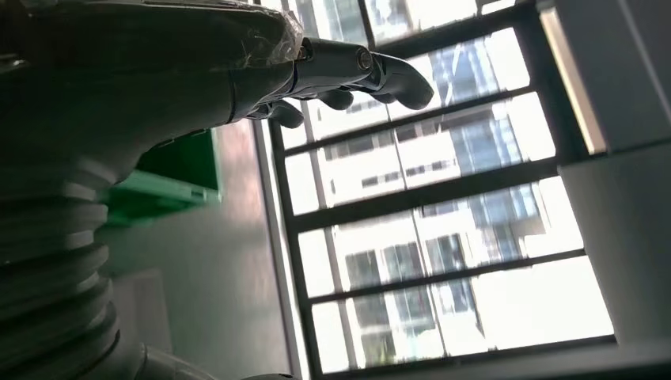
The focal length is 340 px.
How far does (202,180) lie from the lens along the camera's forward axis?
38.2 cm

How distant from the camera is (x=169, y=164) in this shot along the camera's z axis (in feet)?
1.250
